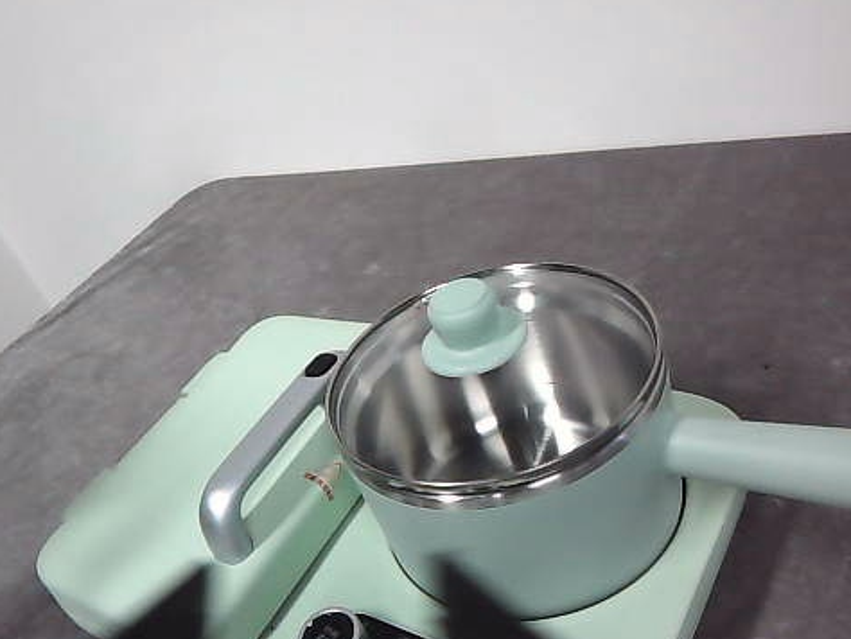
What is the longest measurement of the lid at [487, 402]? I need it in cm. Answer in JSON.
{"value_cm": 15.5}
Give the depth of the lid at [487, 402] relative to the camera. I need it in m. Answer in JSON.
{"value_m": 0.374}
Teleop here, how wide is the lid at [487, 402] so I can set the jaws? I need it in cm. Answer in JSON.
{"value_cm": 9.7}
